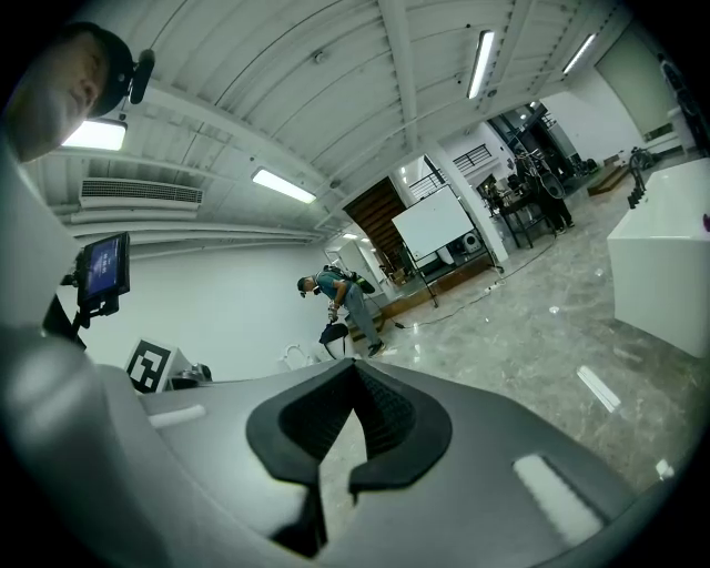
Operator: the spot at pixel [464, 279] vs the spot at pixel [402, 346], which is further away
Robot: The spot at pixel [464, 279]
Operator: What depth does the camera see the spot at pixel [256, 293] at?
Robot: 236 centimeters
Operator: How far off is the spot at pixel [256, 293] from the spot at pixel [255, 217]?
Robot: 128 centimeters
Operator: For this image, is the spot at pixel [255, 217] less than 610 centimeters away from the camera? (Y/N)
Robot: Y
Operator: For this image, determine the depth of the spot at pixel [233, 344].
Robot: 170 centimeters
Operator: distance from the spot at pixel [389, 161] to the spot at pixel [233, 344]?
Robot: 404 centimeters
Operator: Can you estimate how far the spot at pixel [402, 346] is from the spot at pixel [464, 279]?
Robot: 183 centimeters
